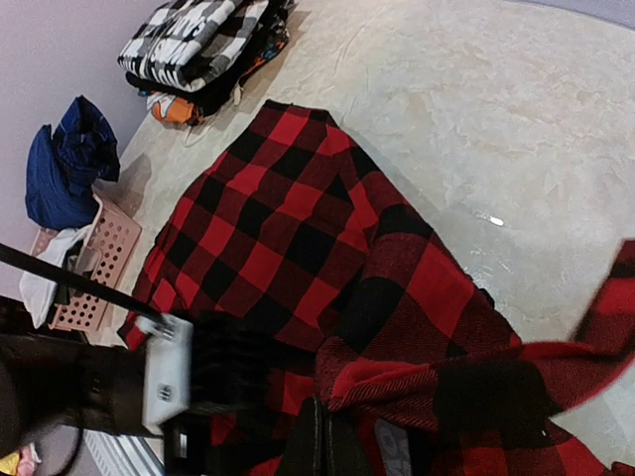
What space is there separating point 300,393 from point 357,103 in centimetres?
29.9

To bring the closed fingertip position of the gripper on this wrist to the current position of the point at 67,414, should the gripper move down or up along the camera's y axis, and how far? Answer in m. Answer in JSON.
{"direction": "down", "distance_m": 0.037}

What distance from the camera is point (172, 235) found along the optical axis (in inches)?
15.98

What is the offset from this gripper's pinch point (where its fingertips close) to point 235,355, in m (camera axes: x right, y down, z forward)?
(-0.031, -0.010, 0.021)

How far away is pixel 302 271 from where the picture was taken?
30.7cm

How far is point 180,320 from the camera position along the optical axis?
0.13 metres

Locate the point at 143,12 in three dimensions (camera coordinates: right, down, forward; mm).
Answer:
(-379, -484, 550)

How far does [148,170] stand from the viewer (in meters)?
0.53

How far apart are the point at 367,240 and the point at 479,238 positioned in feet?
0.31

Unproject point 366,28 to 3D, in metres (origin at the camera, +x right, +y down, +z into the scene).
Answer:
(0.065, -0.284, 0.398)

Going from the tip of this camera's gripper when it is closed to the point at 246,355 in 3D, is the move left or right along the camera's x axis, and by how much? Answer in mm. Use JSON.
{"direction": "left", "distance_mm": 27}

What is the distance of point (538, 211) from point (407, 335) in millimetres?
149

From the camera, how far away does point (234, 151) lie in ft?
1.31

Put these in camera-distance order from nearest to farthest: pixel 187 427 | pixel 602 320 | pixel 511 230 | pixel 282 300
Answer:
pixel 187 427, pixel 602 320, pixel 511 230, pixel 282 300

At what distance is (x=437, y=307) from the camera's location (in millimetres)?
205

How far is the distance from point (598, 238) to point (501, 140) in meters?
0.12

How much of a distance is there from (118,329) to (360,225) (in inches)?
14.35

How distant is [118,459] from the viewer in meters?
0.34

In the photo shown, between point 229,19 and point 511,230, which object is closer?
point 511,230

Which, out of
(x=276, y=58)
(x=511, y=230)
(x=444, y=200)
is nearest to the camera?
(x=511, y=230)

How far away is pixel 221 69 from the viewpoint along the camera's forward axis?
369 millimetres

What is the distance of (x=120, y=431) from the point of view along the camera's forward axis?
0.15 m

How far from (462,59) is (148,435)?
16.86 inches

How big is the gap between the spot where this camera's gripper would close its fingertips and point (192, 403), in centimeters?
5.0

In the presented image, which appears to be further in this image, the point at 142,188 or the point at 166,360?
the point at 142,188

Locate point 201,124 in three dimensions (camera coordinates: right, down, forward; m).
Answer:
(-0.182, -0.175, 0.487)

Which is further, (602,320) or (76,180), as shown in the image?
(76,180)
